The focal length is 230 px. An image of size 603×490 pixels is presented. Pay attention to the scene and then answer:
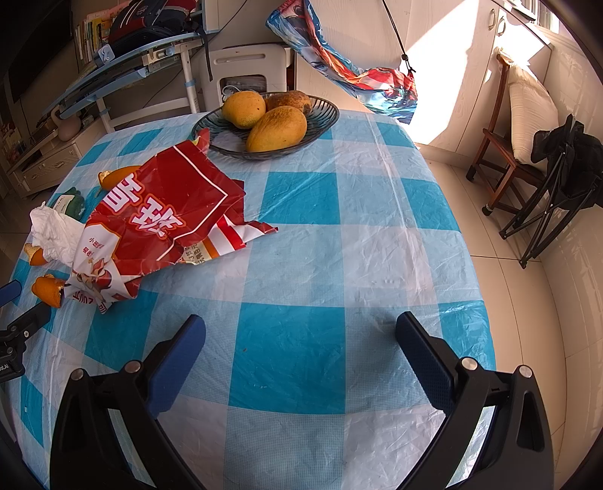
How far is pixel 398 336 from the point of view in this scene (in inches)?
4.08

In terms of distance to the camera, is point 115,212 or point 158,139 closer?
point 115,212

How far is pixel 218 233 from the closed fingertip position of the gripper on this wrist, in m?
0.071

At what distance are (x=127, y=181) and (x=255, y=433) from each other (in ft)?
0.502

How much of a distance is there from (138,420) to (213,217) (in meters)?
0.118

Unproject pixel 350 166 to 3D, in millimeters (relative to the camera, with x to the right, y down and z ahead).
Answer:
(41, -73, 184)

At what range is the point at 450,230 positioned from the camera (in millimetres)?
145

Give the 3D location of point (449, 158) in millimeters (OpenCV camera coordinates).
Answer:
(740, -476, 918)

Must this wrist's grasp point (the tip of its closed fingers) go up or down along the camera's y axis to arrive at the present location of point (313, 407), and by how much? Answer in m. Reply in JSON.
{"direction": "down", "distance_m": 0.034}

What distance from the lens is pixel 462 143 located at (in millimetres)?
830

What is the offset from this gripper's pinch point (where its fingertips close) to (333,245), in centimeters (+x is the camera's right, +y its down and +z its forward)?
(1.8, -4.1, 1.0)

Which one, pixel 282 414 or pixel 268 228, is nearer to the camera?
pixel 282 414

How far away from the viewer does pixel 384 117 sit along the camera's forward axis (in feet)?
0.818

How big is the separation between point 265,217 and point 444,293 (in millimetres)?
124

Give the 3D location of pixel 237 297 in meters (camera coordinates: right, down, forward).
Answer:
(-0.034, 0.024, 0.120)

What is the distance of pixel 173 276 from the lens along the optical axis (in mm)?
126

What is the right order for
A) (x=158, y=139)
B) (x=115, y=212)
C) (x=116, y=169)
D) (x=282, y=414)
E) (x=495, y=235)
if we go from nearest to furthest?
(x=282, y=414) < (x=115, y=212) < (x=116, y=169) < (x=158, y=139) < (x=495, y=235)

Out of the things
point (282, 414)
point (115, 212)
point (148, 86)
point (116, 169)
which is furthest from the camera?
point (148, 86)

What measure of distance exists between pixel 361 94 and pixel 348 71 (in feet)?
0.342

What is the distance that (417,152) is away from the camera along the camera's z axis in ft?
0.668

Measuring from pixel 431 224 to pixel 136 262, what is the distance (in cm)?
18.6

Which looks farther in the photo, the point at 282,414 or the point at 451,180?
the point at 451,180

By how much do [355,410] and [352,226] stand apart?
0.108m

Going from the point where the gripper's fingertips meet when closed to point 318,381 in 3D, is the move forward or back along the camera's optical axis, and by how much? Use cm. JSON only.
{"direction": "back", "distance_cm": 3.4}

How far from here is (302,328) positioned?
11.1 cm

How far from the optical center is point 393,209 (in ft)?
0.512

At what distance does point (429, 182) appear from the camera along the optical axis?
6.91 inches
